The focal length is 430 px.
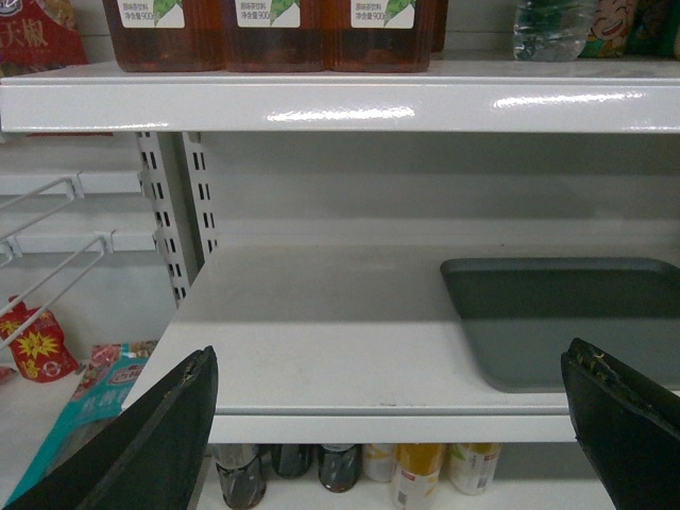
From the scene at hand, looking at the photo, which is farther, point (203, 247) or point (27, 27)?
point (203, 247)

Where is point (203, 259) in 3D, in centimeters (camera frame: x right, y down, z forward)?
(-25.0, -0.9, 74.5)

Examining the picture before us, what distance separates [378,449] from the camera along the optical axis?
2.030 ft

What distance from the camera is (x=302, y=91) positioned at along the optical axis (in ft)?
0.86

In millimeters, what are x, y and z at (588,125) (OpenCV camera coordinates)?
(152, -88, 271)

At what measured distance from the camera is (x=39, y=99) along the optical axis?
0.26 metres

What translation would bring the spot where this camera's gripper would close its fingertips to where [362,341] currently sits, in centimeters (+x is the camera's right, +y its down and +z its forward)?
(0.8, 6.6, 39.7)

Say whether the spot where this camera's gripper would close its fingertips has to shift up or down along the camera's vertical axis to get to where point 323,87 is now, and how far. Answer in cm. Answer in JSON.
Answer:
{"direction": "up", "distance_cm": 13.1}

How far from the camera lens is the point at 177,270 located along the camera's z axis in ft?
2.42

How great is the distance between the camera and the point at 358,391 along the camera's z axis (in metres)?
0.43

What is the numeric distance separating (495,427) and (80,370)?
2.382 feet

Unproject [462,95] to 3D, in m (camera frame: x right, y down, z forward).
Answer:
(0.070, -0.105, 0.264)

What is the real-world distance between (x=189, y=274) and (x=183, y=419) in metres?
0.71

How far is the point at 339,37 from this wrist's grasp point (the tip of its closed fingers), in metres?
0.25

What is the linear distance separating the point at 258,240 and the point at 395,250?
223 mm

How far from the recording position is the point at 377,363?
1.517 feet

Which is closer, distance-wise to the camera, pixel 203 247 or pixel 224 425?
pixel 224 425

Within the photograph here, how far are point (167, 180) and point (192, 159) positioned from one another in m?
0.06

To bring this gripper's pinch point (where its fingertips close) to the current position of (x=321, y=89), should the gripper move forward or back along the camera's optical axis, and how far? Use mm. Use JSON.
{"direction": "forward", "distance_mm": 162}

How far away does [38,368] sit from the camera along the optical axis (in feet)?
2.44

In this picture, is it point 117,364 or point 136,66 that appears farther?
point 117,364

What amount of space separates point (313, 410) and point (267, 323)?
152 mm

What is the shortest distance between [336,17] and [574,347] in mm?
260

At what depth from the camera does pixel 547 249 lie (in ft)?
2.29

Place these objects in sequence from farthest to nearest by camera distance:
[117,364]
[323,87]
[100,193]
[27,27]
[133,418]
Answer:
[117,364]
[100,193]
[27,27]
[323,87]
[133,418]

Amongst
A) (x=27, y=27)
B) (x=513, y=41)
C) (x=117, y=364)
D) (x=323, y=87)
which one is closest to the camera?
(x=323, y=87)

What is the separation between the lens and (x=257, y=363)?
466mm
